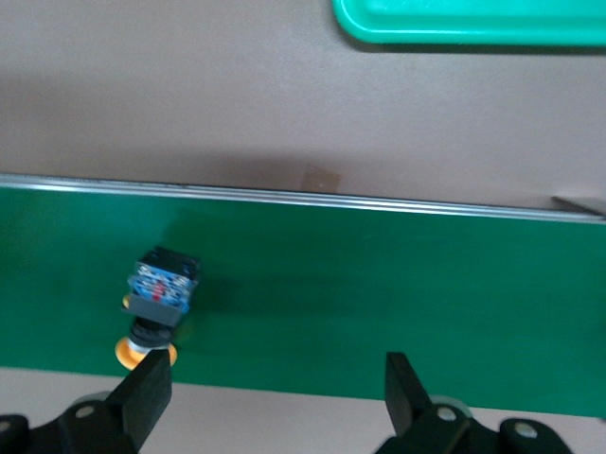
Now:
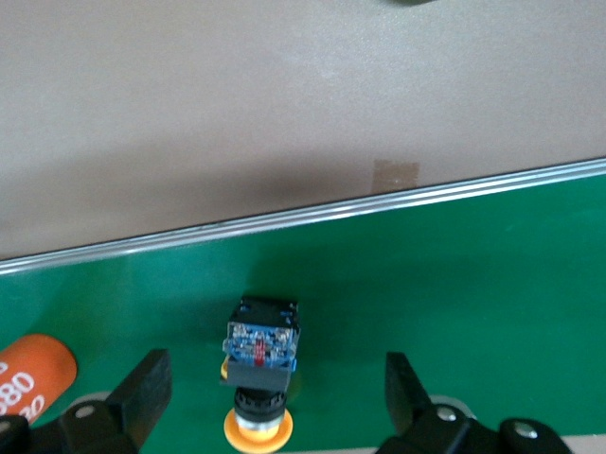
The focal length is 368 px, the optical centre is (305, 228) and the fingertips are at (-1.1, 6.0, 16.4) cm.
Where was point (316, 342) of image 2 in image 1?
[209, 295]
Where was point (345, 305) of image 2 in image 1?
[240, 271]
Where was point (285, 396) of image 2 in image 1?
[172, 331]
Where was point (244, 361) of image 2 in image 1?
[144, 296]
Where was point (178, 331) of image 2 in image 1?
[93, 262]
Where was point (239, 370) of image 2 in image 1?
[138, 302]
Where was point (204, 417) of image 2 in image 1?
[100, 340]
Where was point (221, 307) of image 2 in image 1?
[134, 250]
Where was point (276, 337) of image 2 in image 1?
[173, 281]
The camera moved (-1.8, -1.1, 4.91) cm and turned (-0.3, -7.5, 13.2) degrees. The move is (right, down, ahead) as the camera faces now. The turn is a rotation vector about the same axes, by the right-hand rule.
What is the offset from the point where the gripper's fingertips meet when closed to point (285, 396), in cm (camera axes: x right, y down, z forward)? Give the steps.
In image 1: (172, 331)
Lens distortion: small
Without the rotation = (172, 331) rotated by (0.3, 7.5, -13.2) degrees = (249, 347)
Shift in y = 347 - 396 = -49 px
Pixels from centre = 347 - 228 = 119 px
Depth = (focal length * move down - pixels from centre * move ahead) / shift = (368 * (-1.1) - 119 * 4.91) / (-49) = (-404.8 - 584.29) / (-49) = -989.09 / (-49) = 20.2 cm
Right of the camera = (x - centre x) * depth / focal length = (285 - 305) * 20.2 / 368 = -1.1 cm
Down from the camera = (y - centre y) * depth / focal length = (396 - 228) * 20.2 / 368 = 9.2 cm
Offset = (right, down, depth) - fingertips = (-1.1, 9.2, 20.2) - (-1.1, 6.0, 16.4) = (0.0, 3.2, 3.8) cm
Would closing now pinch that exact spot? no
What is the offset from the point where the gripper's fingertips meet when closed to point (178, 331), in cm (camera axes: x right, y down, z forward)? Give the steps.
In image 1: (93, 262)
Lens distortion: small
Without the rotation = (93, 262) rotated by (0.3, 7.5, -13.2) degrees = (165, 297)
Shift in y = 297 - 331 = -34 px
Pixels from centre = 297 - 228 = 69 px
Depth = (focal length * move down - pixels from centre * move ahead) / shift = (368 * (-1.1) - 69 * 4.91) / (-34) = (-404.8 - 338.79) / (-34) = -743.59 / (-34) = 21.9 cm
Right of the camera = (x - centre x) * depth / focal length = (178 - 305) * 21.9 / 368 = -7.6 cm
Down from the camera = (y - centre y) * depth / focal length = (331 - 228) * 21.9 / 368 = 6.1 cm
Offset = (right, down, depth) - fingertips = (-7.6, 6.1, 21.9) - (-1.1, 6.0, 16.4) = (-6.5, 0.1, 5.5) cm
Would closing now pinch that exact spot? no
